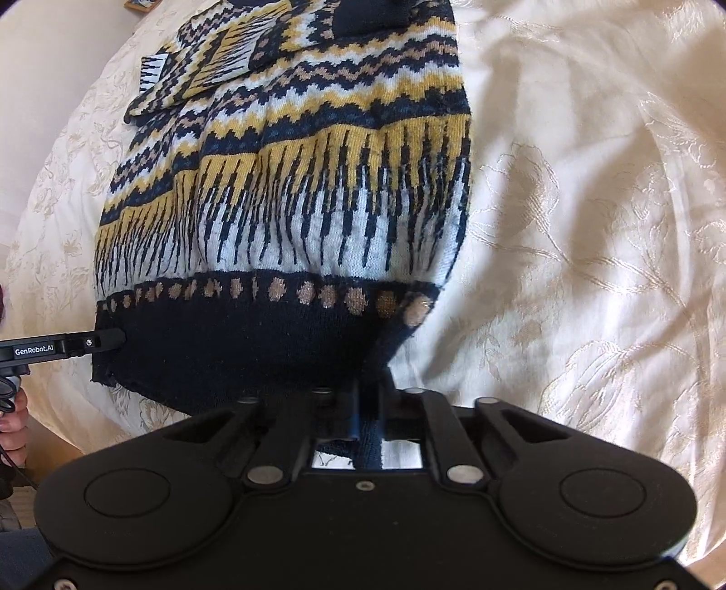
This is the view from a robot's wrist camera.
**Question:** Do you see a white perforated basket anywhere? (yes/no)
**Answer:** no

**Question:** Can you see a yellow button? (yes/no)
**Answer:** no

**Question:** Find a navy ribbed hem and give the pixel.
**Answer:** column 236, row 359

